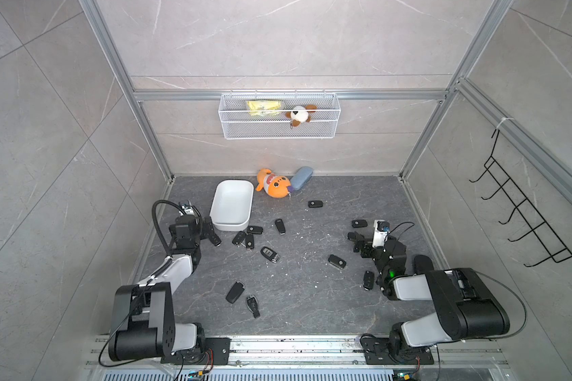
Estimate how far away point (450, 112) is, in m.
0.97
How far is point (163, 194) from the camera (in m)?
1.24
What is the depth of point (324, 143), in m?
1.13
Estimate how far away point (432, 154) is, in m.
1.08
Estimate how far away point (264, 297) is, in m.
0.86
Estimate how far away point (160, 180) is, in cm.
123.8
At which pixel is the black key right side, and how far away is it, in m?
(358, 223), 1.045 m
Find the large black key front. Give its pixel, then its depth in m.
(236, 291), 0.867 m
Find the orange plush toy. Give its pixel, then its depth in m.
(274, 185), 1.074 m
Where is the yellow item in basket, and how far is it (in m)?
(255, 107), 0.859 m
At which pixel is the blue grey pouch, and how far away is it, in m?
(302, 175), 1.195 m
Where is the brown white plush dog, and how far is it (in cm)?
(299, 114), 87.3 cm
